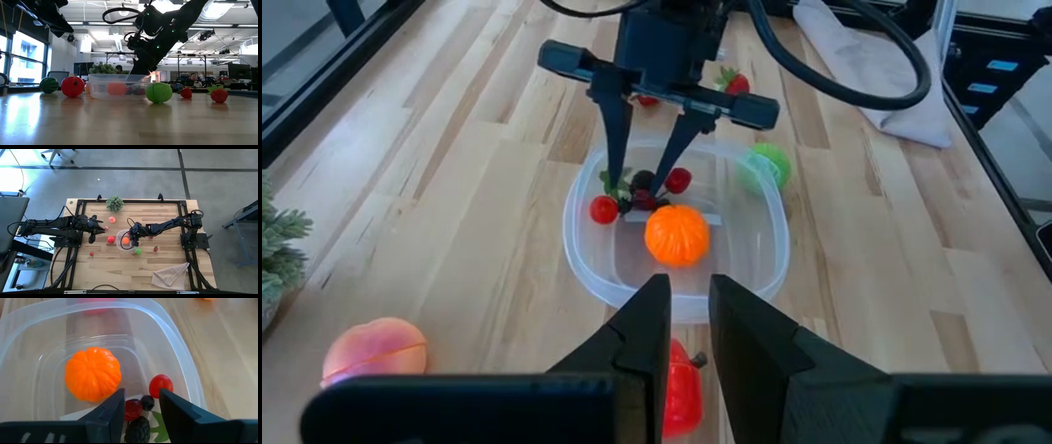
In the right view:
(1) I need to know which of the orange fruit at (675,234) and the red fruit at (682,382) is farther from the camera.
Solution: the orange fruit
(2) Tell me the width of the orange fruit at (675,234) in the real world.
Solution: 0.051 metres
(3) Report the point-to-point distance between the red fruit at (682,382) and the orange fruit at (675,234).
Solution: 0.111 metres
